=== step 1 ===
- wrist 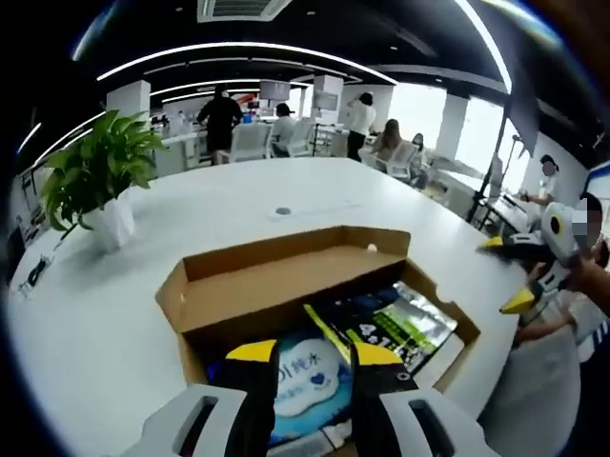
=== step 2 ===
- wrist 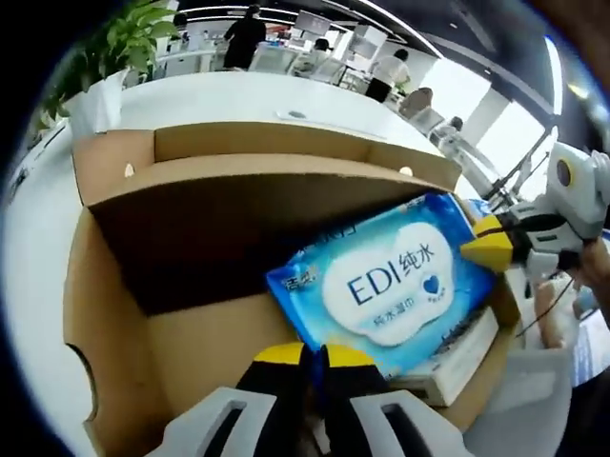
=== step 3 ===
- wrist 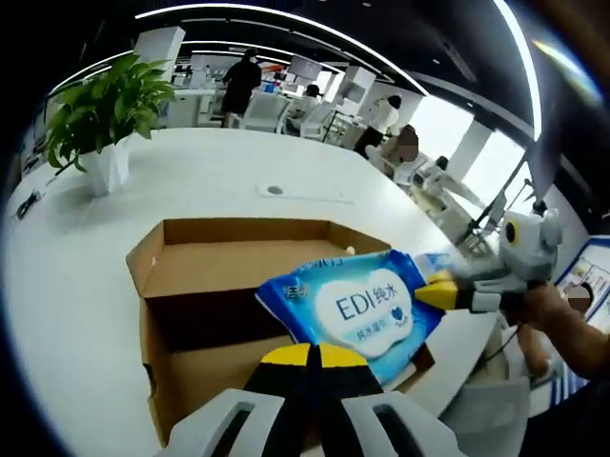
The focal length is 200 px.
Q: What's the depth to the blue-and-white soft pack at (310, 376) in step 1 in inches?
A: roughly 7.2 inches
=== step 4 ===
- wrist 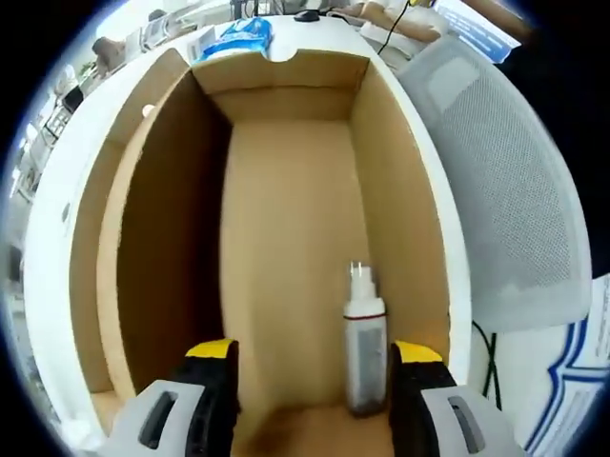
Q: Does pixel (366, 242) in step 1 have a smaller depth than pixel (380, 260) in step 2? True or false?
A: false
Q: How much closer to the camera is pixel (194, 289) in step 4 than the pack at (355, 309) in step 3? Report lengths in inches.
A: 0.9 inches
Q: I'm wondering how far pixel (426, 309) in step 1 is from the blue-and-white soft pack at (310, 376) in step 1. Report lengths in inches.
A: roughly 6.4 inches
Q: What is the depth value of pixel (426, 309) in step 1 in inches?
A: roughly 8.7 inches
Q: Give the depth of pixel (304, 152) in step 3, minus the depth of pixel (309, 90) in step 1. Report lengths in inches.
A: -164.1 inches
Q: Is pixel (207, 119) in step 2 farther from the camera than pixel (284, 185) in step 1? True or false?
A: false
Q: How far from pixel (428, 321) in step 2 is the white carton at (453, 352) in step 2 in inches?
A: roughly 1.3 inches
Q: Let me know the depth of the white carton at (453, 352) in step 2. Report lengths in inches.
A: roughly 3.6 inches
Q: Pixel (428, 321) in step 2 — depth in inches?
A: roughly 4.8 inches
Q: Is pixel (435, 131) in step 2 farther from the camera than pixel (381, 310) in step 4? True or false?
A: true
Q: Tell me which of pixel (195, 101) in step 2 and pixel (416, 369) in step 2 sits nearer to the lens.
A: pixel (416, 369) in step 2
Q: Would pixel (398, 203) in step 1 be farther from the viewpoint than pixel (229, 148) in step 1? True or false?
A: false
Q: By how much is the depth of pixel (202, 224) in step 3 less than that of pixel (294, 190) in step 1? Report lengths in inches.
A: 14.3 inches
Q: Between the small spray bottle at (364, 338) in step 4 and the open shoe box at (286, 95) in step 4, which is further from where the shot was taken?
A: the open shoe box
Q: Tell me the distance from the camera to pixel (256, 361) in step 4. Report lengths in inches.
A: roughly 5.4 inches
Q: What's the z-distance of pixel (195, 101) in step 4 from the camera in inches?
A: roughly 4.6 inches
